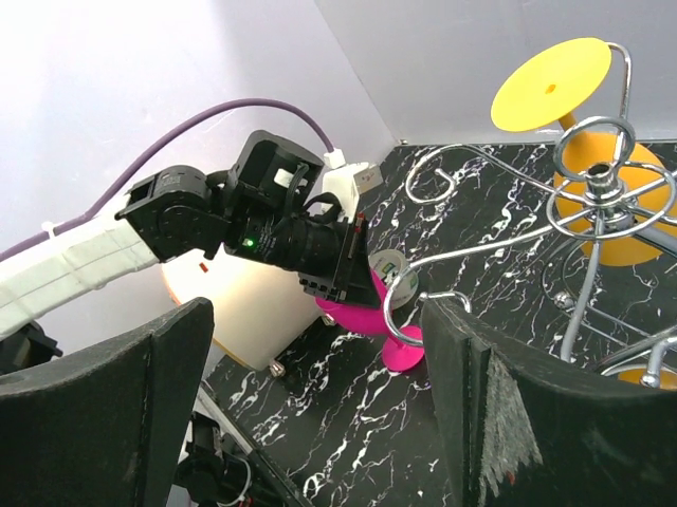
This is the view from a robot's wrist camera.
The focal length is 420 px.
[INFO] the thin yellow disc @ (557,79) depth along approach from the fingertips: 175 millimeters
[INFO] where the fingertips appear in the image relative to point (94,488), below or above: Above
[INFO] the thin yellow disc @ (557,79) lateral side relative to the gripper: Right
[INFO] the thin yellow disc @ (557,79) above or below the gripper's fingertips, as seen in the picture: Above
